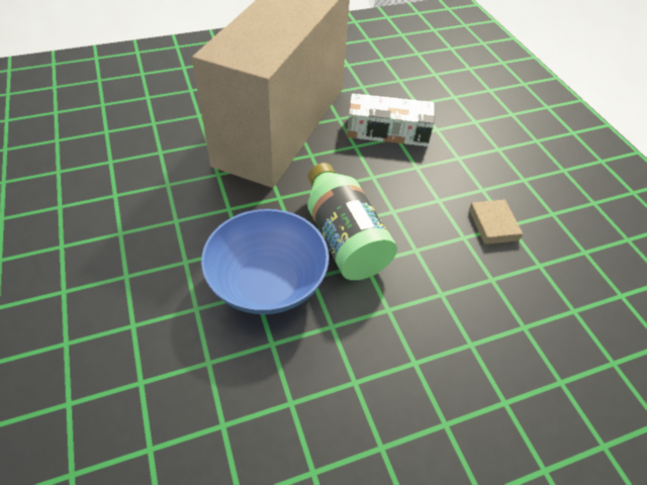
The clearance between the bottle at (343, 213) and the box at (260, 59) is 4.1 centimetres.
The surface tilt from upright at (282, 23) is 90 deg.
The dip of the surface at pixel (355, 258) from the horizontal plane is 89 deg.
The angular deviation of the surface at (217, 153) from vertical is 0 deg.
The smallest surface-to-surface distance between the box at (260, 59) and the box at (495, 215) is 22.1 centimetres.
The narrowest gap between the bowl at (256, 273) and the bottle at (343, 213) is 0.7 centimetres.
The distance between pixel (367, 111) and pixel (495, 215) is 20.6 centimetres.
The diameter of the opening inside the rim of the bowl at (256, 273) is 11.6 centimetres.
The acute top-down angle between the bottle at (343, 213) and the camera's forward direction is 25 deg.
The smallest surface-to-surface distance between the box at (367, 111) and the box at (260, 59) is 3.2 centimetres.
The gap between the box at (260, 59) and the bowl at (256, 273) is 7.3 centimetres.
